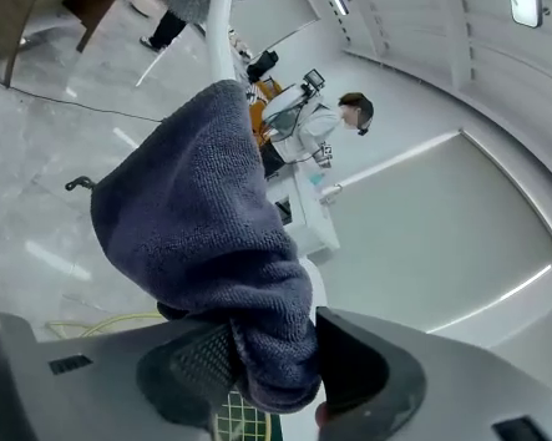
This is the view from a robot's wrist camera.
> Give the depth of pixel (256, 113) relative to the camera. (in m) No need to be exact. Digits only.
2.57
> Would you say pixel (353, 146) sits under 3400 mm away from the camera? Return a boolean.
true
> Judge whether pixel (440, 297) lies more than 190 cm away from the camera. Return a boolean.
false
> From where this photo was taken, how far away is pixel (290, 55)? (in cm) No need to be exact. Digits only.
353
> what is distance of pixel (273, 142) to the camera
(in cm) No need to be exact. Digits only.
126
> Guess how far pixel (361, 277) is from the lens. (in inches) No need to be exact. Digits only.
55
